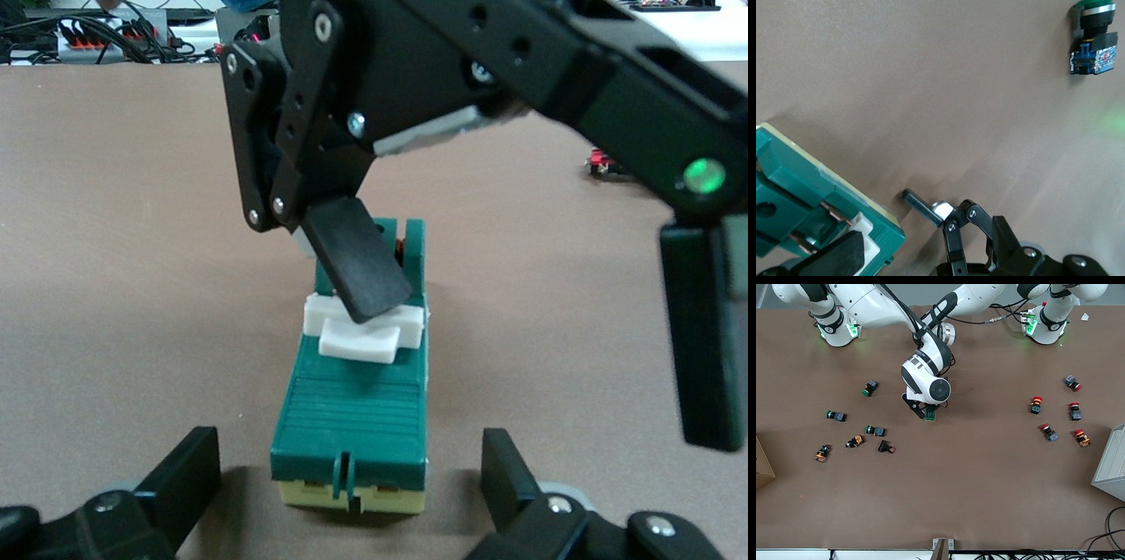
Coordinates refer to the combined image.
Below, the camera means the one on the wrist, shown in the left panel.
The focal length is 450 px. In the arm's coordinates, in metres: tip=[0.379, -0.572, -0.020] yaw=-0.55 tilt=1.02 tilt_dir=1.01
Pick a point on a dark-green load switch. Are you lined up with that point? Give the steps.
Dark-green load switch: pixel (354, 416)
Going straight down, the gripper lands at: (349, 456)
Offset right in the picture ≈ 0.004 m
Offset up in the picture ≈ -0.012 m, after correcting for the viewing angle (in raw pixels, the point is above the landing spot)
Picture right, in the arm's axes = (cos(yaw), sin(yaw)) = (cos(-0.55), sin(-0.55)) = (0.853, -0.523)
Picture up, in the arm's axes = (-sin(yaw), cos(yaw)) = (0.523, 0.853)
Move = offset right * picture right + offset up * picture up = 0.004 * (0.853, -0.523) + (-0.012) * (0.523, 0.853) = (-0.003, -0.012) m
Target = tip + move = (0.379, -0.572) + (-0.003, -0.012) = (0.376, -0.584) m
Distance to move = sqrt((-0.003)^2 + (-0.012)^2) = 0.012 m
Lined up (within 0.02 m)? 0.012 < 0.02, so yes
